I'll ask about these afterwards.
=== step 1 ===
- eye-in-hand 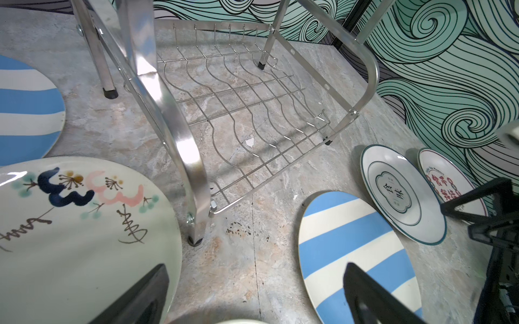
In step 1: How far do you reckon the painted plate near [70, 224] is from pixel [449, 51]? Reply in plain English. Just about 87.8 cm.
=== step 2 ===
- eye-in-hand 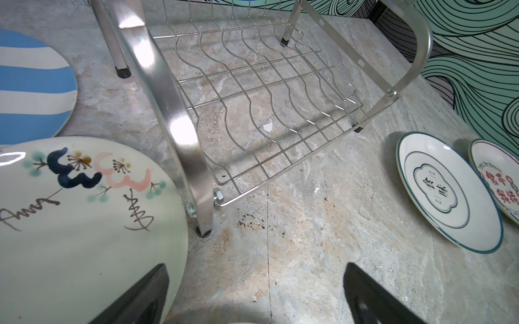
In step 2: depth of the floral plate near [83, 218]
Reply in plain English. Roughly 16.3 cm.
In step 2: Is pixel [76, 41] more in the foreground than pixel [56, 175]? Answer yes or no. no
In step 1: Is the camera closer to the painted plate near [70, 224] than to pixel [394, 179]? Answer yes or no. yes
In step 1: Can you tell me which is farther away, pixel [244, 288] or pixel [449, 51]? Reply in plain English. My answer is pixel [449, 51].
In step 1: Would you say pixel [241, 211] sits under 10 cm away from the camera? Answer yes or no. no
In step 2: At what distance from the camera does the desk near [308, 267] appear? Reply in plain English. It's 20.6 cm away.
